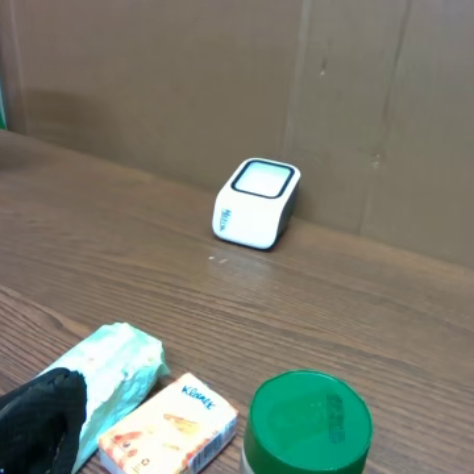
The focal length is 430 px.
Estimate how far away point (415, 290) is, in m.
0.523
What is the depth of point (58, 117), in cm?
86.0
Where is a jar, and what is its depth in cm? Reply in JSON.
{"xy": [308, 428], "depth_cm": 21.4}
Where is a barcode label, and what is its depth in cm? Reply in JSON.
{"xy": [211, 447], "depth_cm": 27.4}
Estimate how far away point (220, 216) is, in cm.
55.6
